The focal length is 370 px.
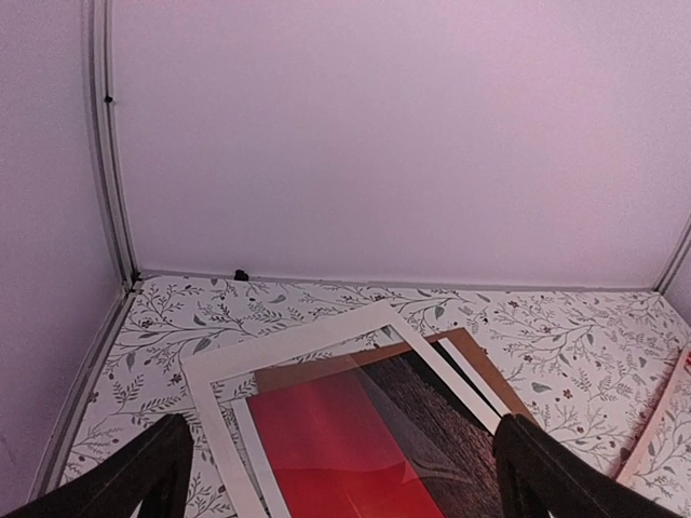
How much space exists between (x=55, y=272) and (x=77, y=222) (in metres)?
0.078

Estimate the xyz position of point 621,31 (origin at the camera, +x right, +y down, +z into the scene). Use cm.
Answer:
(43.5, -34.6, 38.4)

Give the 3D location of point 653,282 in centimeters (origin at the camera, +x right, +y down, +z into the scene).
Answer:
(78.6, 7.1, 69.6)

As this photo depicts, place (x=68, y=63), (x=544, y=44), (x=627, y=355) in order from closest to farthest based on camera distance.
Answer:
(x=68, y=63)
(x=544, y=44)
(x=627, y=355)

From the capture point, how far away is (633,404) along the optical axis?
1.311ft

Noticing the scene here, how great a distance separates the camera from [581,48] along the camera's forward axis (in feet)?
1.328

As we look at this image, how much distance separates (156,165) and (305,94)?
0.231 m

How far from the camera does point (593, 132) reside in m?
0.481

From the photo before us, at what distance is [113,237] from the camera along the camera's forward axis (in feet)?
1.640

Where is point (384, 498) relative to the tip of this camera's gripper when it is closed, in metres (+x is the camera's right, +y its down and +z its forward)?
(0.041, 0.181, 0.203)

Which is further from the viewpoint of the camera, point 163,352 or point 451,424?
point 163,352

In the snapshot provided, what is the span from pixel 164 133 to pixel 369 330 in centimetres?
39.1

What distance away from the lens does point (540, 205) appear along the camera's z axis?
1.800 ft

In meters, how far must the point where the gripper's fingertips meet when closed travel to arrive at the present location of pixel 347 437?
0.293

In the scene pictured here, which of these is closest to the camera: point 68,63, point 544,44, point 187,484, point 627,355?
point 187,484

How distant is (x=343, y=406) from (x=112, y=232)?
0.425 metres

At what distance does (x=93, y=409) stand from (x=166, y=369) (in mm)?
105

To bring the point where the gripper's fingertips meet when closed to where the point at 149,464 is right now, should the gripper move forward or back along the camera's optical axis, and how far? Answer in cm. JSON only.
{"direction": "back", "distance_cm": 2.4}

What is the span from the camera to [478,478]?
12.46 inches

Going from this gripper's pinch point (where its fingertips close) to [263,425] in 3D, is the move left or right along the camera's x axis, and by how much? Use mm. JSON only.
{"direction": "left", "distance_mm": 82}

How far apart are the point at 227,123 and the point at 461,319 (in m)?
0.438

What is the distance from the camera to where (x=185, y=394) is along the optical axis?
0.371 metres

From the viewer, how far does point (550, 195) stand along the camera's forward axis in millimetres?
541

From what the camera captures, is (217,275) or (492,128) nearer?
(492,128)

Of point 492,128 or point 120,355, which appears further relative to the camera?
point 492,128

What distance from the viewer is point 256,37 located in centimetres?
38.7

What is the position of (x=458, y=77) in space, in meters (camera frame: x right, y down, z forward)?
(0.154, -0.234, 0.432)
